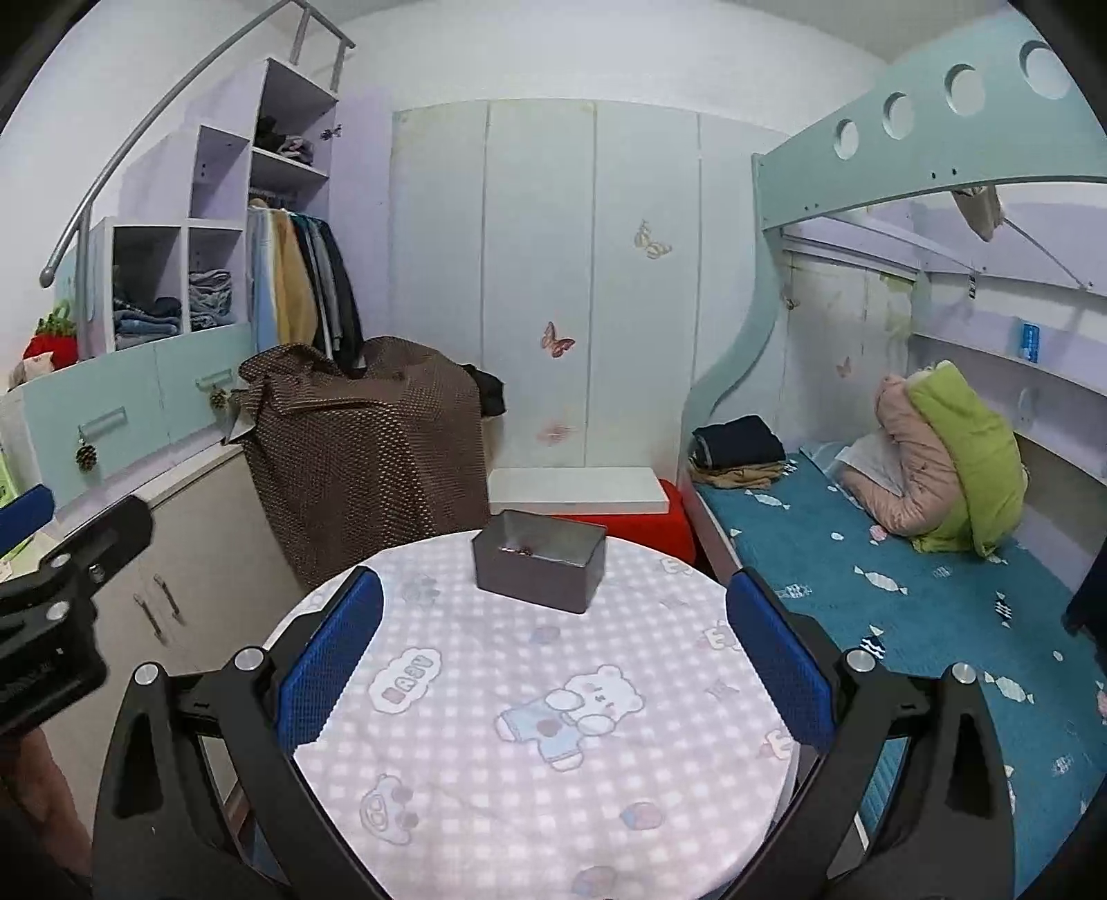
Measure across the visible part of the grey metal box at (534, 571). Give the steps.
Real size ≈ 10.9 cm
Edges: (528, 602), (547, 516)
Apparent size = √((547 − 528)² + (602 − 516)²) = 88 px
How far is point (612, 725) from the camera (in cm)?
31.6
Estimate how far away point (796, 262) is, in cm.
135.0
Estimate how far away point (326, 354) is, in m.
1.215
